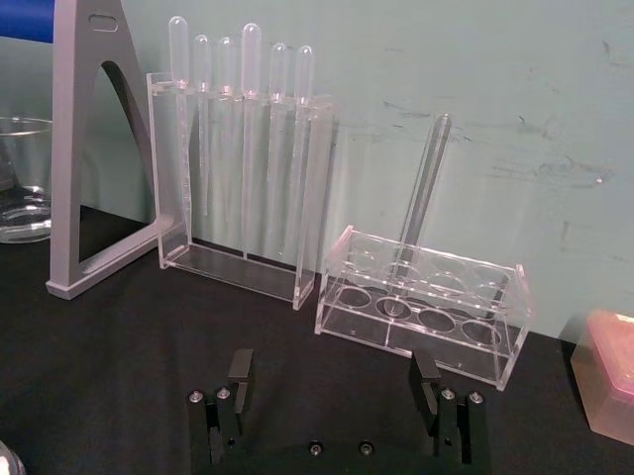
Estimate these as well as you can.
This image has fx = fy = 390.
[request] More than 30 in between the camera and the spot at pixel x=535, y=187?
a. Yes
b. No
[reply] b
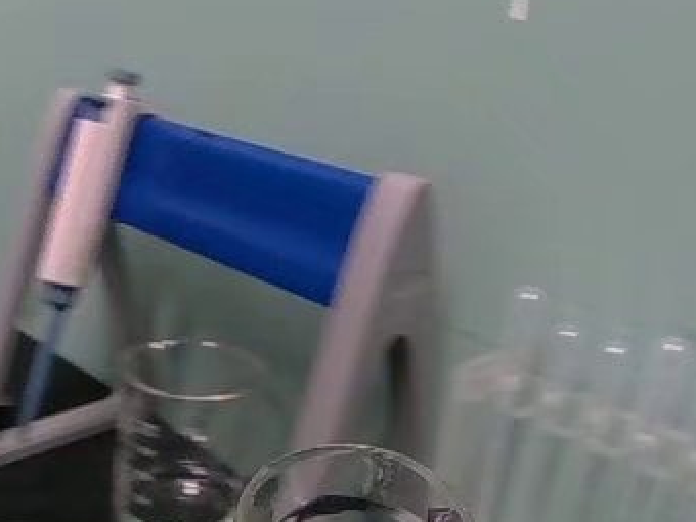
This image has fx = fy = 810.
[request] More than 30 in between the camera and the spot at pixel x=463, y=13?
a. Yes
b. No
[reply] b
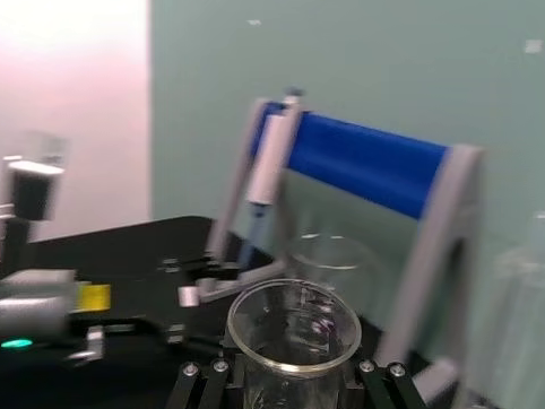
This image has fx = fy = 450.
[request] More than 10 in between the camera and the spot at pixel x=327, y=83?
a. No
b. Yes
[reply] b
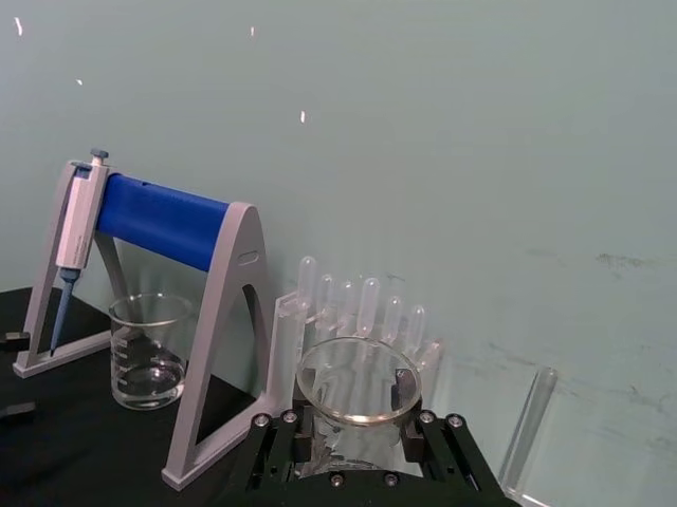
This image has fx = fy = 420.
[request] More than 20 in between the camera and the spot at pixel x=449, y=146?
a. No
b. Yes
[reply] a
